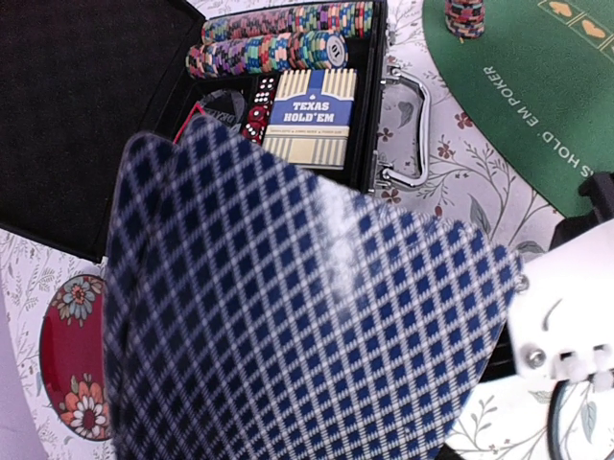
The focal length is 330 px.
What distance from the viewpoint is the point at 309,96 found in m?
0.24

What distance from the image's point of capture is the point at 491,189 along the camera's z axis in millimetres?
212

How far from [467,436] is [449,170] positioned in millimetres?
189

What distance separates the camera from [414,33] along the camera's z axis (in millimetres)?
276

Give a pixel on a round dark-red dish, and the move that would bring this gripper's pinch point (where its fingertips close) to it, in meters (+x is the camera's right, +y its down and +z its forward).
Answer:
[72,355], offset (-0.232, 0.078, 0.160)

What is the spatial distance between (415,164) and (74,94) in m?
0.29

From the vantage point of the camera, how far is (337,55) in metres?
0.26

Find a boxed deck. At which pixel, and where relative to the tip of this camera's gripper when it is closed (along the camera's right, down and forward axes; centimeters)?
(310, 117), offset (0.4, -13.4, 14.4)

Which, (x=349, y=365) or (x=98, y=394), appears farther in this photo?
(x=98, y=394)

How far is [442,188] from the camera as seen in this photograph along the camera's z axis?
0.22 metres

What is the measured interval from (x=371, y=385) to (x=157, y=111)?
30.2 centimetres

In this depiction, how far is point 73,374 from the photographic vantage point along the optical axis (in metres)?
0.25

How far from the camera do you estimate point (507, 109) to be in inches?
8.85

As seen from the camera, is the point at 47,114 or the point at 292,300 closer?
the point at 292,300

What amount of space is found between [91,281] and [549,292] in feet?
1.09

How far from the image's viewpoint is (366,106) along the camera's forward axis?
0.21 meters

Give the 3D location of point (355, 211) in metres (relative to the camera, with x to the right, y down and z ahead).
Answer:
(0.008, -0.002, 0.050)

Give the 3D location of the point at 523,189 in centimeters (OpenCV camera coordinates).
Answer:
(16.3, -2.7, 20.5)

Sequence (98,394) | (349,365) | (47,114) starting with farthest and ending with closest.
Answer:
(98,394), (47,114), (349,365)
